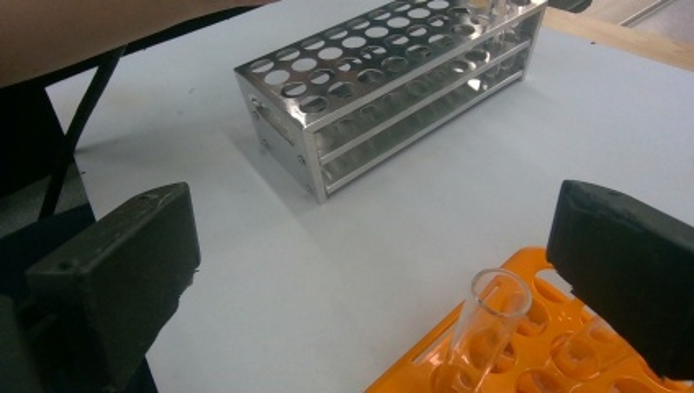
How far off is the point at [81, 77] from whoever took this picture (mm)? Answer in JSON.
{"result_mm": 439}
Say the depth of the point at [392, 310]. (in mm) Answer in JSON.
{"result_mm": 209}
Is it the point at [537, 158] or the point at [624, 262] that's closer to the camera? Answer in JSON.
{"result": "point at [624, 262]"}
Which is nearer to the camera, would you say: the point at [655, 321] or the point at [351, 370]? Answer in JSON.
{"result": "point at [655, 321]"}
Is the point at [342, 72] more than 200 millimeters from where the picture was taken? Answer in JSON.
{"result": true}
